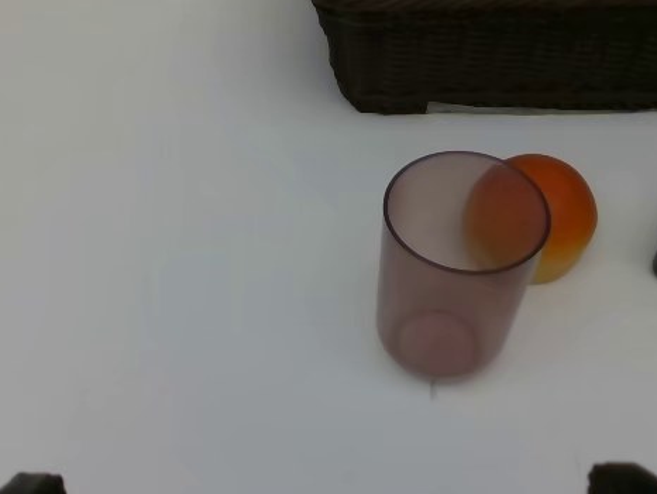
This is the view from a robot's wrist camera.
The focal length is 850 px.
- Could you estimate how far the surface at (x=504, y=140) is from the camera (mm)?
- about 531mm
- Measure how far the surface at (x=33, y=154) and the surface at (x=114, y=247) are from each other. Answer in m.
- about 0.092m
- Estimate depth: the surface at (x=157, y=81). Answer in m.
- about 0.557m
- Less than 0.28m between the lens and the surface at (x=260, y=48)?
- no
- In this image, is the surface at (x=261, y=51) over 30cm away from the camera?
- yes
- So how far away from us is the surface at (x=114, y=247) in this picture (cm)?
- about 47.6cm
